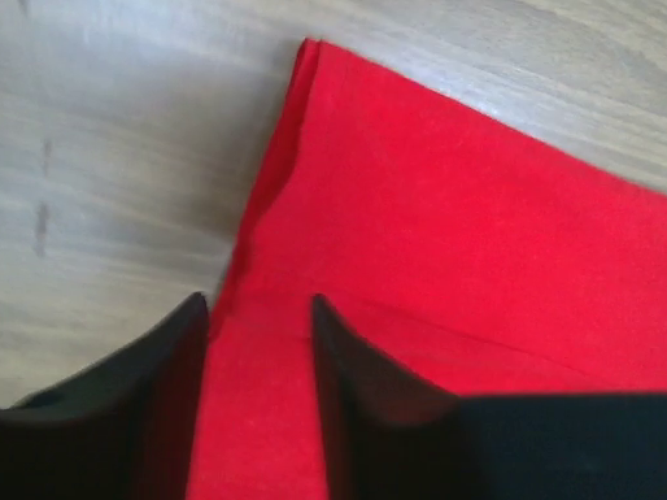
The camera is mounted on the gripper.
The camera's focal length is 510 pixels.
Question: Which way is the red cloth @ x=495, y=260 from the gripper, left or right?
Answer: Right, I think.

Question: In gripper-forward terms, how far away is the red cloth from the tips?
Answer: Roughly 7.8cm ahead of the tips.

